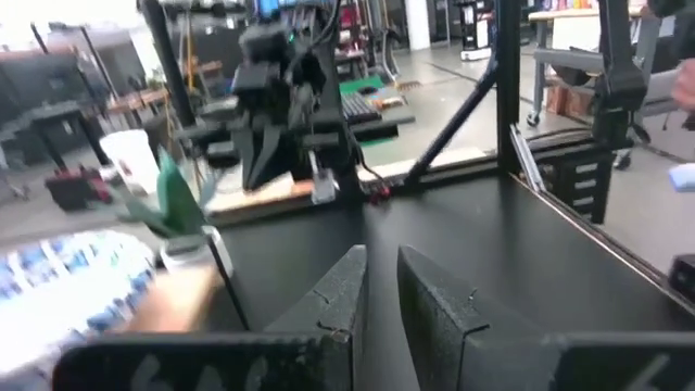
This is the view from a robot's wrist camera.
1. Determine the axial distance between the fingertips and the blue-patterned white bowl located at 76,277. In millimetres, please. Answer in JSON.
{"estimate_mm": 202}
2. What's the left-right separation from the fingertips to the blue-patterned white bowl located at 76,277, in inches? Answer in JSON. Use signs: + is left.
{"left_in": 11.2}
